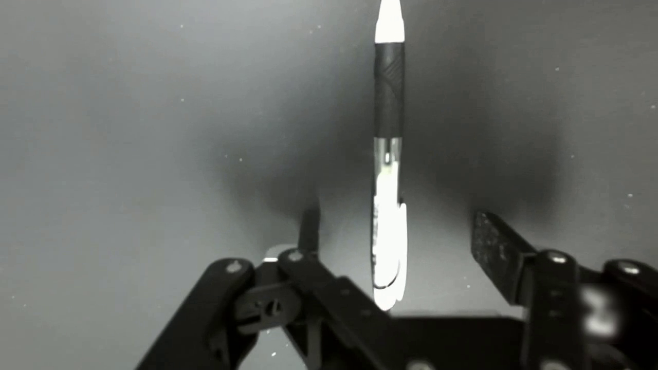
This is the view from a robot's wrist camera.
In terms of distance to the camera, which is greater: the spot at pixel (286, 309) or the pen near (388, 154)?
The pen near (388, 154).
